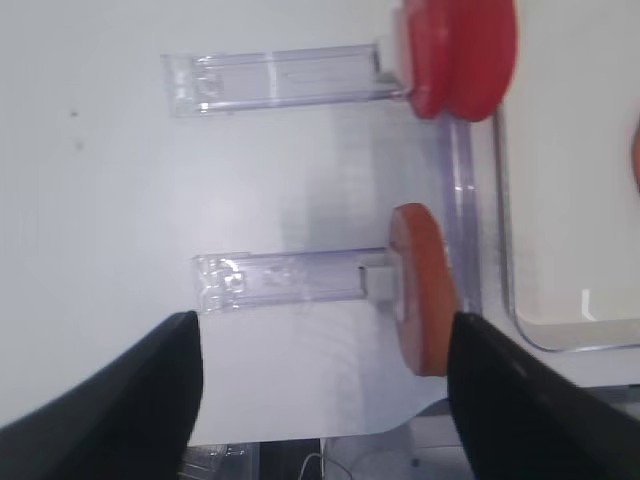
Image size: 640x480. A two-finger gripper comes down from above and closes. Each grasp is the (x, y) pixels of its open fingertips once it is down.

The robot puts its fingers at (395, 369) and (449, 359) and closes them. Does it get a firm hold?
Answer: Yes

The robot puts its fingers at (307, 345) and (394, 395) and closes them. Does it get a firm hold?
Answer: No

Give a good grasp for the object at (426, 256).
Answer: [[376, 242], [461, 297]]

